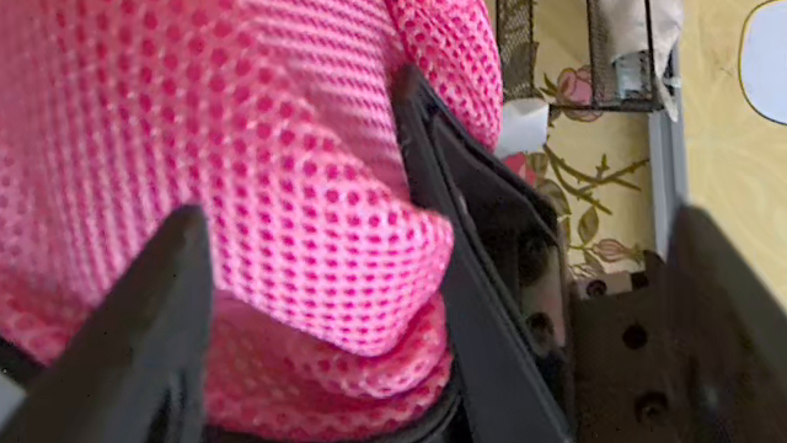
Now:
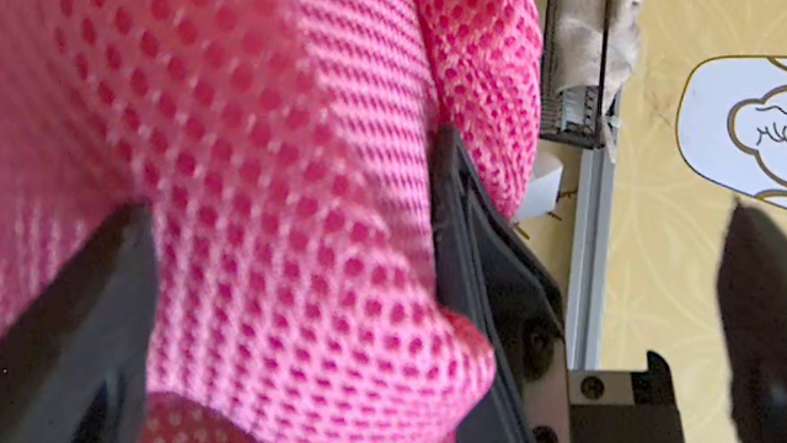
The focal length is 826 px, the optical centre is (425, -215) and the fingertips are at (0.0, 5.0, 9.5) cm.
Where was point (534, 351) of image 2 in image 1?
[530, 258]
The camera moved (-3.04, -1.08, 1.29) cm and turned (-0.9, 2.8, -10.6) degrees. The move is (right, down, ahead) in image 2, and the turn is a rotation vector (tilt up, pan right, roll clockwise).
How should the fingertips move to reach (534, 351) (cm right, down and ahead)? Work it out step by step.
Same point in image 1: (530, 258)
Lens distortion: small
With the camera's turn undone = (530, 258) rotated by (0.9, -2.8, 10.6) degrees = (402, 247)
Shift in x = 402 − 534 = -132 px
Pixels from centre = 402 − 425 = -23 px
Depth = (focal length × move right − pixels from centre × move ahead) / shift = (826 × (-3.04) − (-23) × 1.29) / (-132) = (-2511.04 − (-29.67)) / (-132) = -2481.37 / (-132) = 18.8 cm
Right of the camera ≈ 2.5 cm
Down from the camera ≈ 12.1 cm
Offset = (right, down, depth) − fingertips = (2.5, 12.1, 18.8) − (0.0, 5.0, 9.5) = (2.5, 7.1, 9.3) cm
Between the fingers? no
